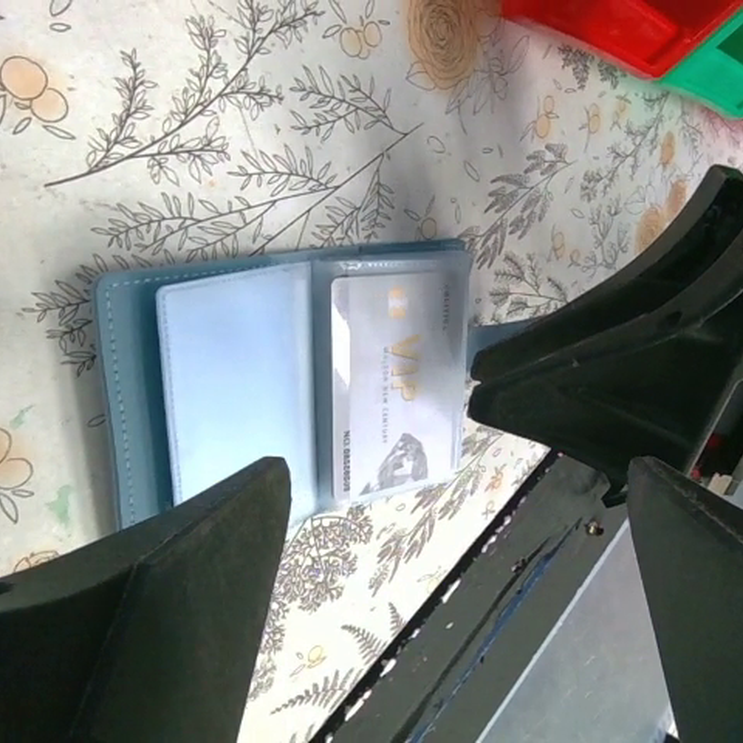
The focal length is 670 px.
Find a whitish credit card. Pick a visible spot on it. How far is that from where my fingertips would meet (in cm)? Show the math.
Where the fingertips would meet: pixel (460, 462), depth ~ 14.9 cm
Whitish credit card: pixel (397, 310), depth ~ 25.0 cm
Ahead = object depth - fingertip depth = 25.0 - 14.9 = 10.1 cm
Right of the fingertips ~ -2.5 cm
Down from the fingertips ~ -4.4 cm
Straight-line distance = sqrt(ahead**2 + right**2 + down**2) = sqrt(10.1**2 + (-2.5)**2 + (-4.4)**2) = 11.3 cm
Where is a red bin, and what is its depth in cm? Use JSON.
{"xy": [643, 31], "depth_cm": 29.7}
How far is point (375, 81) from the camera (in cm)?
24.0
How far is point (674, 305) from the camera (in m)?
0.215
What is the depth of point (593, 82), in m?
0.344
